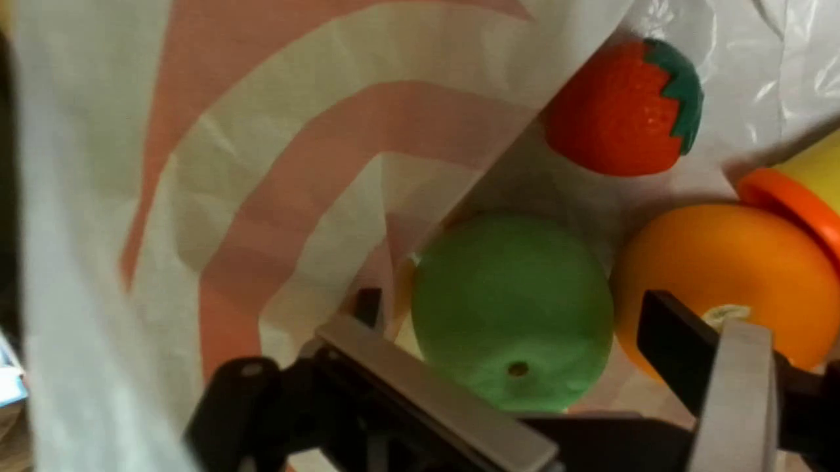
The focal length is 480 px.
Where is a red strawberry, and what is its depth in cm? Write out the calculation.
Location: (617, 112)
Endpoints: (581, 67), (678, 158)
Size in the image = √((678 - 581)² + (158 - 67)²) = 133 px
Physical size ≈ 4.5 cm
Distance = focal length × physical size / size in the image = 480 × 4.5 / 133 = 16.2 cm
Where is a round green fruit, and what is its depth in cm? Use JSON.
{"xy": [512, 282], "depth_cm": 17.2}
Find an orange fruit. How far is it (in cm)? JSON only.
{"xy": [729, 275], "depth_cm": 16.7}
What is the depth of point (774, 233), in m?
0.166
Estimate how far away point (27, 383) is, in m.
0.212
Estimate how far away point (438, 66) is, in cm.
16.5
